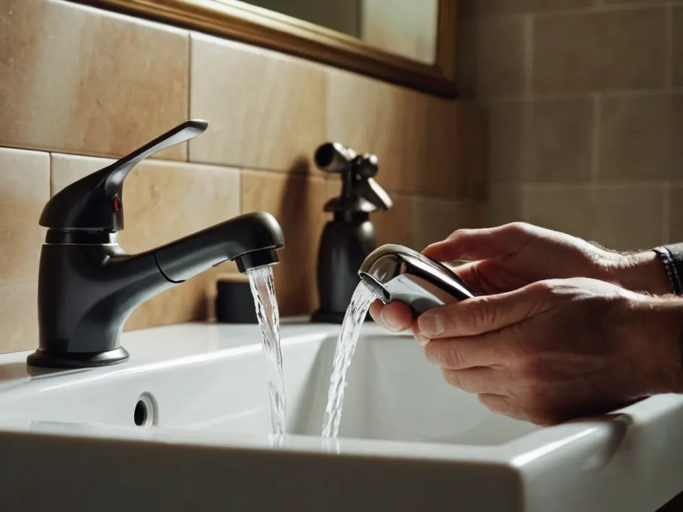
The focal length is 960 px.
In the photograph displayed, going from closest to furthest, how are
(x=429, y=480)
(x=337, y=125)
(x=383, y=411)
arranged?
(x=429, y=480) < (x=383, y=411) < (x=337, y=125)

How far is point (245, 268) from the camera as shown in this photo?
0.76 metres

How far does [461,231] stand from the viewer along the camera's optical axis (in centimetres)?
95

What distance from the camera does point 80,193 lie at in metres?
0.76

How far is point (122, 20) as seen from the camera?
97 cm

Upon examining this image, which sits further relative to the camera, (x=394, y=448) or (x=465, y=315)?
(x=465, y=315)

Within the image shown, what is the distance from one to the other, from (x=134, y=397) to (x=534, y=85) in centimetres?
115

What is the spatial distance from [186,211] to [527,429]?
0.43m

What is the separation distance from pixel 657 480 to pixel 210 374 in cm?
38

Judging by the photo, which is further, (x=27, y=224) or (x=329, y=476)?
(x=27, y=224)

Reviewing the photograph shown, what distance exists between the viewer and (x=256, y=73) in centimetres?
117

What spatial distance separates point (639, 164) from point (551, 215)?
0.55 feet

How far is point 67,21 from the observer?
0.90 m

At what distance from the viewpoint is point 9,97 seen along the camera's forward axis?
0.84 m

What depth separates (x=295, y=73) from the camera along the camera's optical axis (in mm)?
1242

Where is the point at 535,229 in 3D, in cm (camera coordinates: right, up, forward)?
(20, 3, 97)

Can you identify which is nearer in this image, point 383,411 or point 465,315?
point 465,315

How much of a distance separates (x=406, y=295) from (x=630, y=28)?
1097 mm

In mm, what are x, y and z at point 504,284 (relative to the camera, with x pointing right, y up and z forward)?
(171, -30, 1014)

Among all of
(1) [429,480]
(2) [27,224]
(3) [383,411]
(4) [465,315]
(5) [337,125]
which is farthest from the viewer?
(5) [337,125]

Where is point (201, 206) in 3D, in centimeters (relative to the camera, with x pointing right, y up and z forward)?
(-16, 6, 109)

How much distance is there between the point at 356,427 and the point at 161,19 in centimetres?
48

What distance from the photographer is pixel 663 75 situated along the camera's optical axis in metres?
1.61
